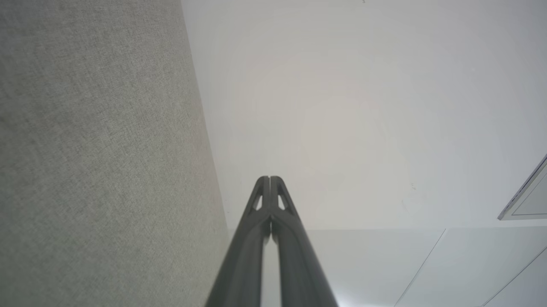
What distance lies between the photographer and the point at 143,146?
20.9 cm

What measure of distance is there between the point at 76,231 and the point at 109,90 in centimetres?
11.0

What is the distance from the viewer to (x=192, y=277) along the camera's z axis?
0.30 meters

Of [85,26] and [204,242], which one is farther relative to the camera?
[204,242]

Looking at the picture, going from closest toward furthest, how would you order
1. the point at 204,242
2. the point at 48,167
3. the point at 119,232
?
the point at 48,167 < the point at 119,232 < the point at 204,242

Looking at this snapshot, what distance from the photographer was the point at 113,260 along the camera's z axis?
0.17 m

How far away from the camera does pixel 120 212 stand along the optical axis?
17.7cm

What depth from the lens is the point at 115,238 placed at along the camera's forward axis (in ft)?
0.56

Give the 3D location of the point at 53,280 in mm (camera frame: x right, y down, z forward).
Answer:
(-138, 85, 122)

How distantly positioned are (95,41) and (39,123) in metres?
0.08

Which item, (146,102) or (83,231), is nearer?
(83,231)

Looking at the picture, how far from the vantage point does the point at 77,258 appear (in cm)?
13.9

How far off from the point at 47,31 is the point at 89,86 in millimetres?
41

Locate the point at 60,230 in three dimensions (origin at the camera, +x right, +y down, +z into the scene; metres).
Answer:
(-0.137, 0.054, 0.128)

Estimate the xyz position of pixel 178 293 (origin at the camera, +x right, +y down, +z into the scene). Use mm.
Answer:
(-120, 190, 262)

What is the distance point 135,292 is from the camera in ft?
0.62

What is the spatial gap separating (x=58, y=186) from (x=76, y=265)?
5.8 cm

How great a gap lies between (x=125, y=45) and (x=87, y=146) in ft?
0.34

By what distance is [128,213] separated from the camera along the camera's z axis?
186 millimetres

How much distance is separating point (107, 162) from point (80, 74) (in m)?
0.07

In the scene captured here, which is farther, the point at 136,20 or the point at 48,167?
the point at 136,20

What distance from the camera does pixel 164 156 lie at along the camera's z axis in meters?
0.24

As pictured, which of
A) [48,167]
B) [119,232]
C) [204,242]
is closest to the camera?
[48,167]
